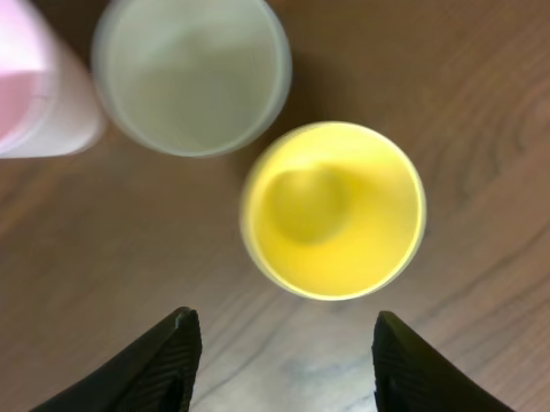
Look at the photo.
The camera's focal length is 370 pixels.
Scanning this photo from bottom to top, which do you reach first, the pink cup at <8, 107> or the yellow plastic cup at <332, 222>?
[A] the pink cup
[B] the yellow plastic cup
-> B
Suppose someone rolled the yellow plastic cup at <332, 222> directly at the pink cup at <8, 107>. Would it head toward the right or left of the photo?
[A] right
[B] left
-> B
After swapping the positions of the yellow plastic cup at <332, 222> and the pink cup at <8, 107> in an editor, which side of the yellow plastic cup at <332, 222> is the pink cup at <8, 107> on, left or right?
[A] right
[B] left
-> A
